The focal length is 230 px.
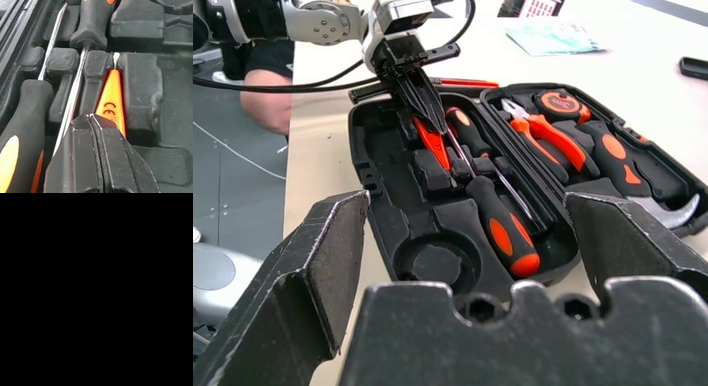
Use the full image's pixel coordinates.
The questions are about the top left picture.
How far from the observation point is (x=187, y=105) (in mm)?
134

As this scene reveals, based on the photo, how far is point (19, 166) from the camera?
0.096 meters

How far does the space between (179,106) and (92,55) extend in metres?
0.058

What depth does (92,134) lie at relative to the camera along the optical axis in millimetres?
73

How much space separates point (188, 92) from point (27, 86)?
0.092 meters

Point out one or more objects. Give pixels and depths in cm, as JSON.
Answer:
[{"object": "orange utility knife", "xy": [110, 107], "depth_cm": 11.8}]

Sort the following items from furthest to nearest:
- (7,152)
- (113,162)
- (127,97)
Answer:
(127,97), (7,152), (113,162)

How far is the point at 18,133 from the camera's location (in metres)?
0.107

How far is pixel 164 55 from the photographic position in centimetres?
15.9

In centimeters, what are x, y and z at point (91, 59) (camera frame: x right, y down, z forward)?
(-0.3, -2.2, 14.0)

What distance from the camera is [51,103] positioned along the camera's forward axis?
125 millimetres

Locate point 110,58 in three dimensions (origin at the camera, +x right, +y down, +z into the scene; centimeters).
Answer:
(0.8, -2.2, 14.3)

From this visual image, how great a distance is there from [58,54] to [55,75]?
0.016 metres

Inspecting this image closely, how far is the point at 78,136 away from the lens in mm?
72

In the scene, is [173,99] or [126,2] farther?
[126,2]

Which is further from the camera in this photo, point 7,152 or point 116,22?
point 116,22

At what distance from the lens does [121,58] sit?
5.54 inches
